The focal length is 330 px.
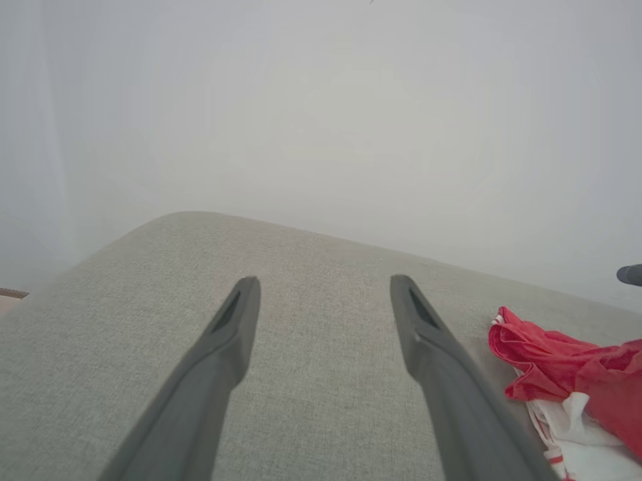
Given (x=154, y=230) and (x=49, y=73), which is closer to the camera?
(x=154, y=230)

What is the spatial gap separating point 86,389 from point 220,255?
16.8 cm

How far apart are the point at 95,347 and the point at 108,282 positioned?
8.1cm

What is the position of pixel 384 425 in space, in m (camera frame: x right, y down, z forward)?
(0.043, 0.124, 0.220)

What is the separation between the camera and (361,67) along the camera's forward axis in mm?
513

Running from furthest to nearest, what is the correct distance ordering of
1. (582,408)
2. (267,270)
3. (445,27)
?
(445,27) → (267,270) → (582,408)

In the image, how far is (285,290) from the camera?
31.6 cm

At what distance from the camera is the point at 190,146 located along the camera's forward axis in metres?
0.59

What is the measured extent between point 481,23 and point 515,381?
0.50m

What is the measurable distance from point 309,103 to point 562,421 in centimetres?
51.7

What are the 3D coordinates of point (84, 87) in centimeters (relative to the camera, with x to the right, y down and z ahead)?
(-41.0, -26.5, 55.6)

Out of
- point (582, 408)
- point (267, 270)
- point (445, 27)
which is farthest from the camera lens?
point (445, 27)

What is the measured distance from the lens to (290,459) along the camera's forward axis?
7.86 inches

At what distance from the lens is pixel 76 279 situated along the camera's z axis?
31.4 centimetres

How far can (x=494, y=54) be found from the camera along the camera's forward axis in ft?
1.60

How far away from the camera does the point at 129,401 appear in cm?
21.8

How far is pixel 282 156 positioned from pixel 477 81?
345mm

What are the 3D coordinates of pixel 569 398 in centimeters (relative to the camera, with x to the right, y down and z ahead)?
(18.0, 11.5, 23.1)

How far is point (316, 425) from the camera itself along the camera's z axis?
217mm

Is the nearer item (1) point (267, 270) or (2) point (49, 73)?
(1) point (267, 270)

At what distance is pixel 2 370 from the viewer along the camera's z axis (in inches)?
8.95

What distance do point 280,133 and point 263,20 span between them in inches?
6.75

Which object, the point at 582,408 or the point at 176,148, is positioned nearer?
the point at 582,408
